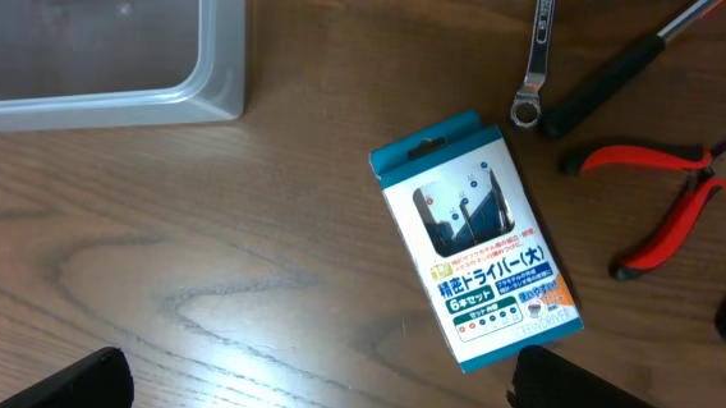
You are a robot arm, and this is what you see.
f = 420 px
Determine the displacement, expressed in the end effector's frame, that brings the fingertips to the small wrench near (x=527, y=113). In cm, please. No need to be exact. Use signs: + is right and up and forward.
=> +13, +3, +20
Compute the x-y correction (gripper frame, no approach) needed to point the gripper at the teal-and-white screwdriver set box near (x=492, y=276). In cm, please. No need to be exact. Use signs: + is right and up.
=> +10, -6
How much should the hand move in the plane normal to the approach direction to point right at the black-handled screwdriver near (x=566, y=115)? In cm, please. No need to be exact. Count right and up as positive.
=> +15, +3
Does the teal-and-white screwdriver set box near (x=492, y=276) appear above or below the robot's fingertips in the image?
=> above
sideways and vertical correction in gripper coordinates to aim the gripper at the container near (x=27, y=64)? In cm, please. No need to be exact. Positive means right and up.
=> -21, +6
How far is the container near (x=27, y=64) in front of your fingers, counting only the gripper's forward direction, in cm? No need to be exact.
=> 25
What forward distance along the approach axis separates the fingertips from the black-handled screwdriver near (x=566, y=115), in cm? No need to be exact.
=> 19
